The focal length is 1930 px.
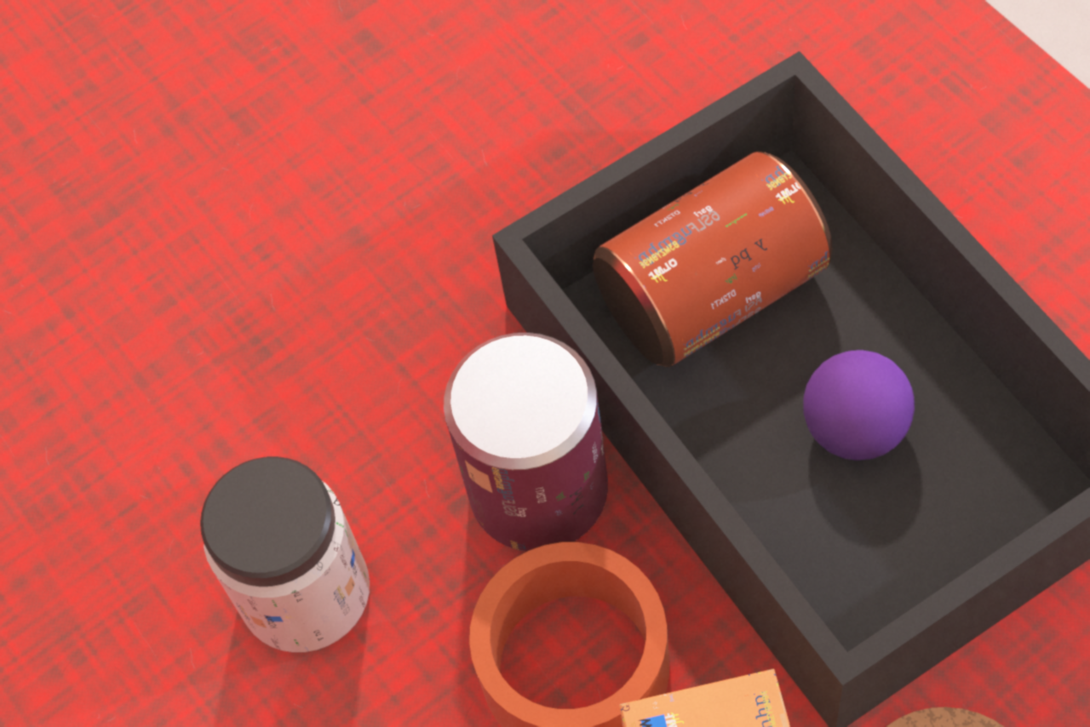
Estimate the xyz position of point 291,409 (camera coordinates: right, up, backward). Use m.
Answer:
(-0.139, -0.025, -1.061)

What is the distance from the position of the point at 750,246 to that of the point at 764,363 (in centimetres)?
7.5

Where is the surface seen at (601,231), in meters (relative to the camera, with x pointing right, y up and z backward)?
(0.031, 0.072, -1.055)

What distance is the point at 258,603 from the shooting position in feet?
3.05

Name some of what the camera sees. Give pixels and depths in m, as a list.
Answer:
- can (713,258): 0.999 m

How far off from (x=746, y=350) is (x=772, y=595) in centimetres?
18.5

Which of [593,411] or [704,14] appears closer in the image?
[593,411]

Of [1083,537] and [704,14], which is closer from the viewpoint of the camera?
[1083,537]

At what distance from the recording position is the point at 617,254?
1003 millimetres

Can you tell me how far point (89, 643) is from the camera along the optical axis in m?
1.01

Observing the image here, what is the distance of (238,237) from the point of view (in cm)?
111.8

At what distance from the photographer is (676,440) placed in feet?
3.12

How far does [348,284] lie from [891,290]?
303 millimetres

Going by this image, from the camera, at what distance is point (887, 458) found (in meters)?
1.01

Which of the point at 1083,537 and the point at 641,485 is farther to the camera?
the point at 641,485

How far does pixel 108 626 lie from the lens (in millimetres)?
1010

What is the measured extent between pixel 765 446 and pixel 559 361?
0.483 feet

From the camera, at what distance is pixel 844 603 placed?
0.98 m
